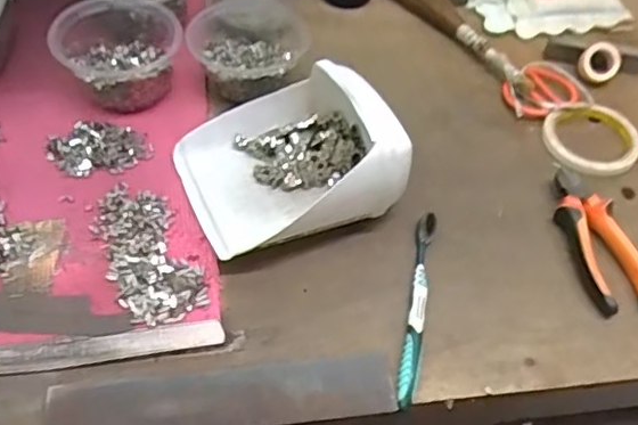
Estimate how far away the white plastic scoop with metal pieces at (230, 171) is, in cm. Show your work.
Edges: (197, 222), (394, 114)
True size parallel to the image plane ≈ 19.1 cm
Size in pixels = √((394 − 197)² + (222 − 114)²) = 225 px
Focal length ≈ 640 px
Distance from the camera = focal length × true size ÷ size in pixels = 640 × 19.1 ÷ 225 = 54.3 cm
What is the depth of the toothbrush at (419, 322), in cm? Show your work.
Edges: (428, 212), (403, 410)
True size parallel to the image plane ≈ 16.2 cm
Size in pixels = √((428 − 403)² + (410 − 212)²) = 200 px
Distance from the camera = focal length × true size ÷ size in pixels = 640 × 16.2 ÷ 200 = 51.8 cm
